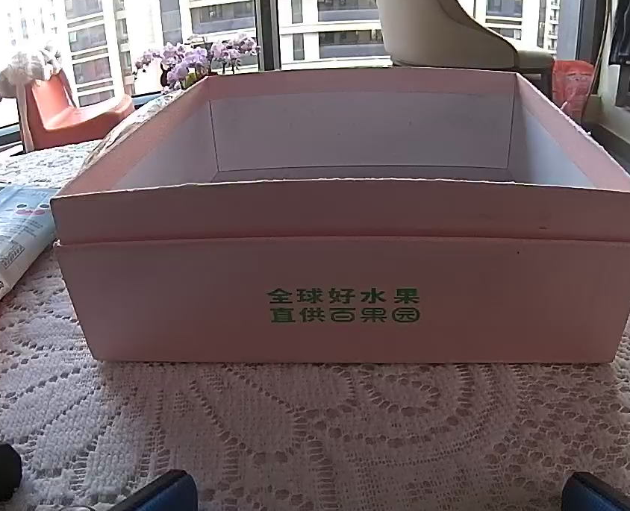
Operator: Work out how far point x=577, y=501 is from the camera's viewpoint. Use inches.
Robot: 4.5
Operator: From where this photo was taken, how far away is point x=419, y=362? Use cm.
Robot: 18.8
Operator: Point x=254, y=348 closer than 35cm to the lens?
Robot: yes
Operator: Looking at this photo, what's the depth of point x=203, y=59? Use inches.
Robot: 69.6
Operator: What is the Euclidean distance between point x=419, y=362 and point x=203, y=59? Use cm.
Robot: 177.8
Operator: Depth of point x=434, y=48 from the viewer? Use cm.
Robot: 154.8
